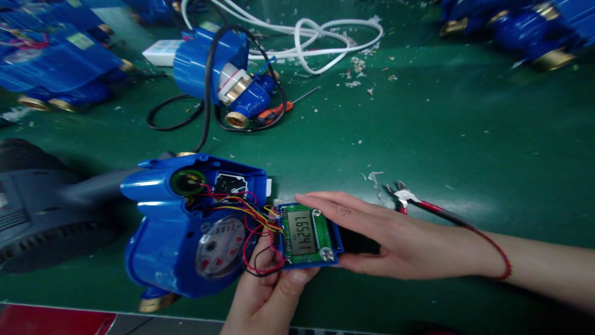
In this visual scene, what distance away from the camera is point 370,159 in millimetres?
227

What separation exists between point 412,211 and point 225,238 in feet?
0.708

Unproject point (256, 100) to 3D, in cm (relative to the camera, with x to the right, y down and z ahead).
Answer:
(-6.8, -14.3, 23.1)

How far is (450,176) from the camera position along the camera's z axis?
0.681 ft

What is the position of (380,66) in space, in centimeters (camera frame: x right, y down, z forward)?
(18.1, -30.7, 33.3)

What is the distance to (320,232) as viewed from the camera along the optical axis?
0.458ft

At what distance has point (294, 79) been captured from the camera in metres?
0.330

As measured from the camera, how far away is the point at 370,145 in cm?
23.7

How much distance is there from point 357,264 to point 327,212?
2.51 inches

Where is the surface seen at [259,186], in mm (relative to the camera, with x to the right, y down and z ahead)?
(-52, 29, 190)

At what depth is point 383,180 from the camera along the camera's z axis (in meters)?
0.207

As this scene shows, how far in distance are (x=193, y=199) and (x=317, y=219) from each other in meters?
0.114

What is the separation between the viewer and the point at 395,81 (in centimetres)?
30.5

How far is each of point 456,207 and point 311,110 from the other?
29.3 cm

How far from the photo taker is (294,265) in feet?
0.413

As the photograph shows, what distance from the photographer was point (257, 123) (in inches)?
9.95

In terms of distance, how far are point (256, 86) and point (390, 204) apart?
294mm
